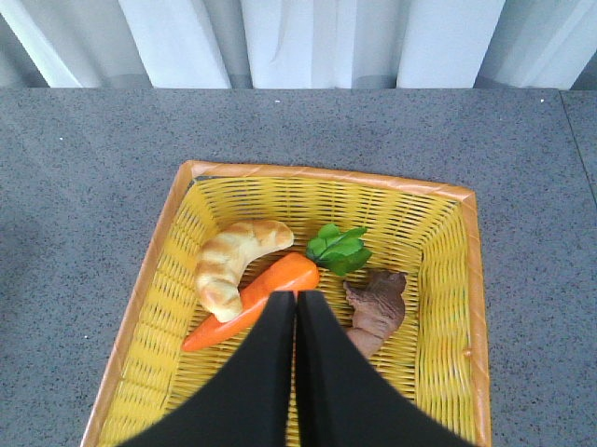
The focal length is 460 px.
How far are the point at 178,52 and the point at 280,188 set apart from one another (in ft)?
0.716

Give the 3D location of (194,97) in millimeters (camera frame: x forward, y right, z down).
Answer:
(581, -127, -146)

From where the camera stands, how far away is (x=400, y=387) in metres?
0.409

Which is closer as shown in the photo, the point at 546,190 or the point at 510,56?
the point at 546,190

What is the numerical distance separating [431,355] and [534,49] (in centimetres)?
36.4

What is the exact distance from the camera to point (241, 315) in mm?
407

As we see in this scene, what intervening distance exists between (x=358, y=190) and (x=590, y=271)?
0.245 m

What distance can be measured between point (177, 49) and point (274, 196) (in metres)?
0.219

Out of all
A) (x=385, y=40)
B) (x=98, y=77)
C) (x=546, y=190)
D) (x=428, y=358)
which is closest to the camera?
(x=428, y=358)

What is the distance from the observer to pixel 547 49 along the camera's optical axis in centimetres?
51.3

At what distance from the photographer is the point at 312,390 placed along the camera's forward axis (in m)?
0.073

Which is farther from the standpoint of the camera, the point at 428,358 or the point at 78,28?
the point at 78,28

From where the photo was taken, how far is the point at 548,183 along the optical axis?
50.9 centimetres

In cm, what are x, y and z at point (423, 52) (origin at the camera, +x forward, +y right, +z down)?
(52.5, 14.5, -18.2)

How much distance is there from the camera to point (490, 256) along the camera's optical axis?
470 millimetres

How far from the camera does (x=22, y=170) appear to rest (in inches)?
21.25

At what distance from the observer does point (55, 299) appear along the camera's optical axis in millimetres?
462
